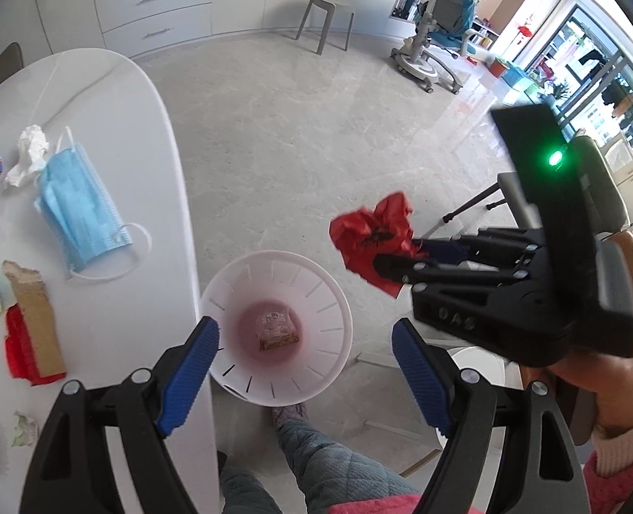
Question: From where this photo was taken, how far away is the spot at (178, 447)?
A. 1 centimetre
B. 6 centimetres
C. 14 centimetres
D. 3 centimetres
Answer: C. 14 centimetres

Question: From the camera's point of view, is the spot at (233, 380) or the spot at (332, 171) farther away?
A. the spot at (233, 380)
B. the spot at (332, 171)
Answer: B. the spot at (332, 171)

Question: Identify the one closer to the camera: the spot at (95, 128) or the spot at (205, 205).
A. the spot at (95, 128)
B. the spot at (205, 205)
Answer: A. the spot at (95, 128)

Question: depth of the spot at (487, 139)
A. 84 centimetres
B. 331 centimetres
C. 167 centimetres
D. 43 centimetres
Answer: C. 167 centimetres

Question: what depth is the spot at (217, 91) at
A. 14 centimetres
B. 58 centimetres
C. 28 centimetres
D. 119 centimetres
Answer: D. 119 centimetres

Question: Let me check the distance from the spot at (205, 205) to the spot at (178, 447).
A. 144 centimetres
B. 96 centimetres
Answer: B. 96 centimetres

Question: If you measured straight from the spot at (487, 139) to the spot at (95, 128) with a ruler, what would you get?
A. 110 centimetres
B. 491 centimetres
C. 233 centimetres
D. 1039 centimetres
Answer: C. 233 centimetres

